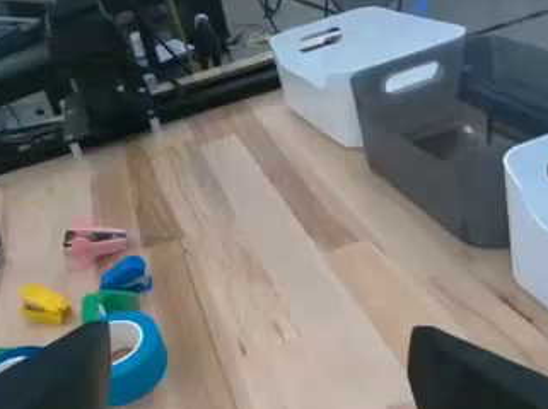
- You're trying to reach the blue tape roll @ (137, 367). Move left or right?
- Left
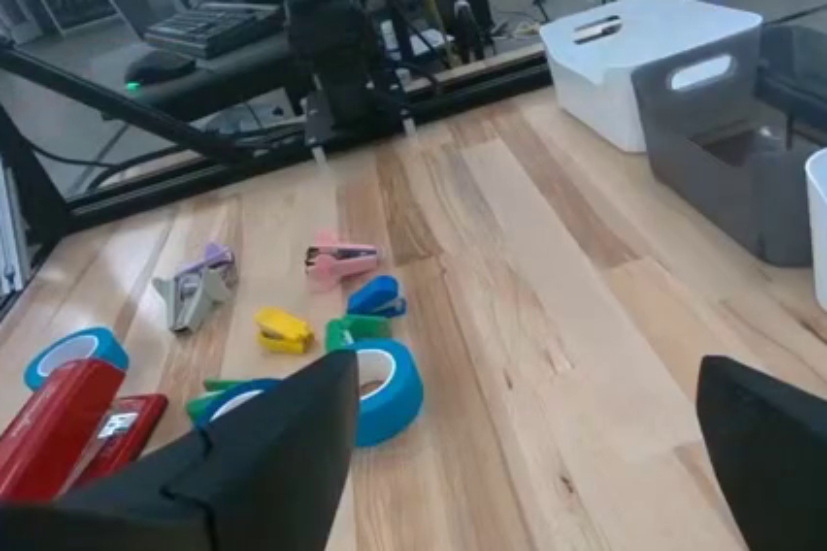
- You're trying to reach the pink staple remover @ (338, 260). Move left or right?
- Left
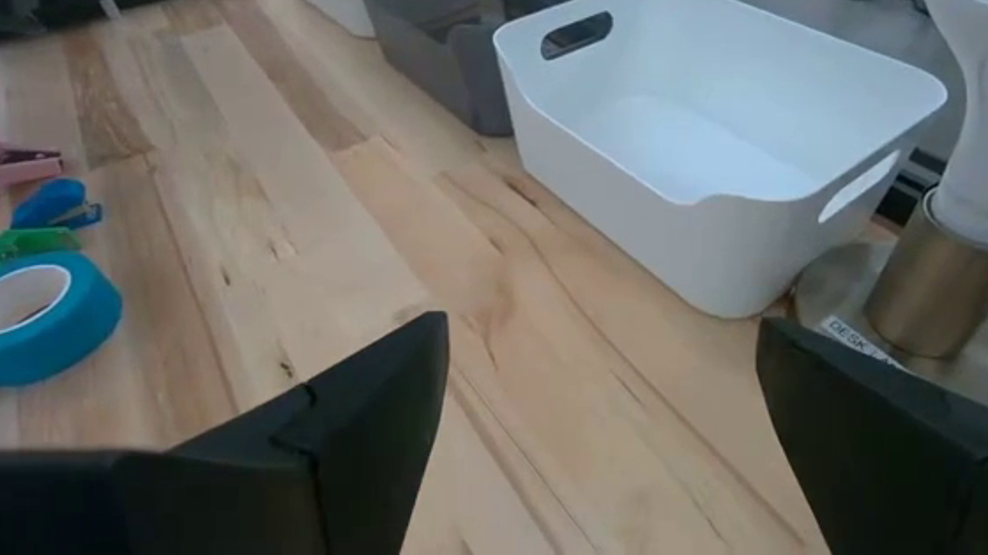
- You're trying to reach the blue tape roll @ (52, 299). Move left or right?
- Left
